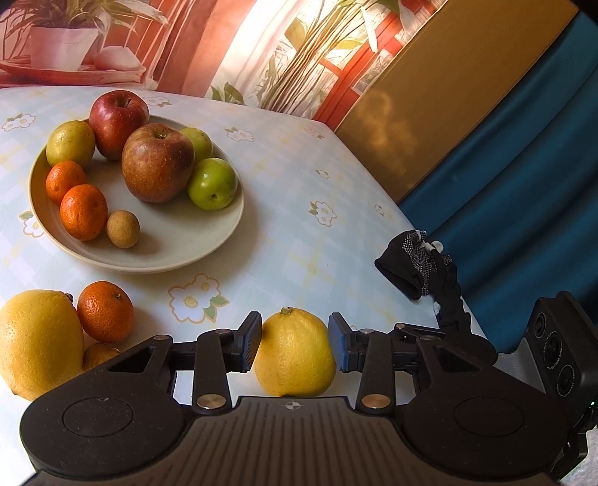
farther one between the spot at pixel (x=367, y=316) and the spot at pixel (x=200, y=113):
spot at pixel (x=200, y=113)
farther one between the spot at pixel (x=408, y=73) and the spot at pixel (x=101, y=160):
spot at pixel (x=408, y=73)
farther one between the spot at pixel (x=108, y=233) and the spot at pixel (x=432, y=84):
spot at pixel (x=432, y=84)
